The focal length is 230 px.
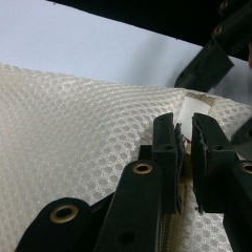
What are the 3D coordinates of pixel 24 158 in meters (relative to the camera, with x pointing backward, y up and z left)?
(-0.125, -0.017, 0.051)

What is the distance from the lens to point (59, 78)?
0.14 m

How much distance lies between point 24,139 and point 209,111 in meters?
0.10

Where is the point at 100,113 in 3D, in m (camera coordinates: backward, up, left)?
(-0.130, 0.007, 0.014)

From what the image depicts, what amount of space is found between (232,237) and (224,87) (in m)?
0.15

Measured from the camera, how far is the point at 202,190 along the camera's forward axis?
0.07 metres

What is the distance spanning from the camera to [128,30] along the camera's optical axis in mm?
219

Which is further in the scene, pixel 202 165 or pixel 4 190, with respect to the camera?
pixel 4 190

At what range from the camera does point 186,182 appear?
9.2 cm

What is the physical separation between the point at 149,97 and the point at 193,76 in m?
0.05

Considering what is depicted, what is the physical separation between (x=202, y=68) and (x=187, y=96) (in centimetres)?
4.5

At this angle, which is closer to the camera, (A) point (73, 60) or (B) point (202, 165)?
(B) point (202, 165)

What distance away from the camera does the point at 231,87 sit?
7.37 inches

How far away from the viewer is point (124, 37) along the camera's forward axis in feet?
0.70

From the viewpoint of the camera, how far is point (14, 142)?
0.13 meters

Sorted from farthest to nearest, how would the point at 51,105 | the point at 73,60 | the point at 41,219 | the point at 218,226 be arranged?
the point at 73,60 → the point at 51,105 → the point at 218,226 → the point at 41,219

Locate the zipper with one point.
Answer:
[166, 233]

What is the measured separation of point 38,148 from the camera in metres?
0.13
